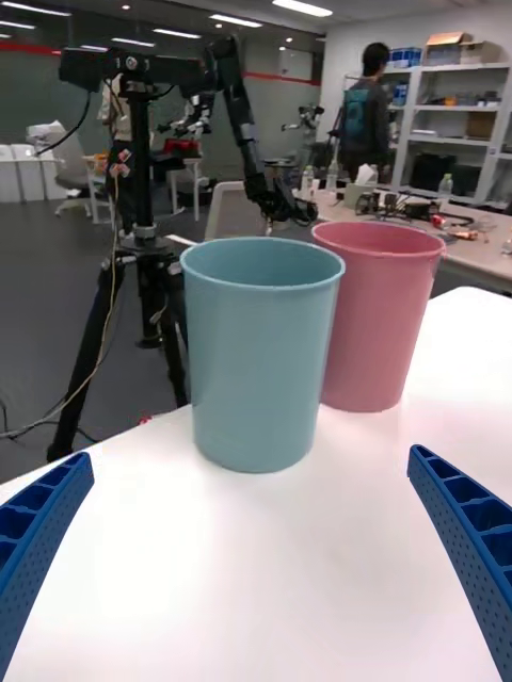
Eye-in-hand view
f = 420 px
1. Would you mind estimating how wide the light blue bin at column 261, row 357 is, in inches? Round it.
6 inches
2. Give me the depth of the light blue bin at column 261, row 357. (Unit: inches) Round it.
15 inches
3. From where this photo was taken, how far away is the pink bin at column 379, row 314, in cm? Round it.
49 centimetres
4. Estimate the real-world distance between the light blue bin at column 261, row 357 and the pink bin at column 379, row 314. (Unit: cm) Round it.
18 centimetres
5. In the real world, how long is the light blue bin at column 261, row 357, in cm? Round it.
27 centimetres
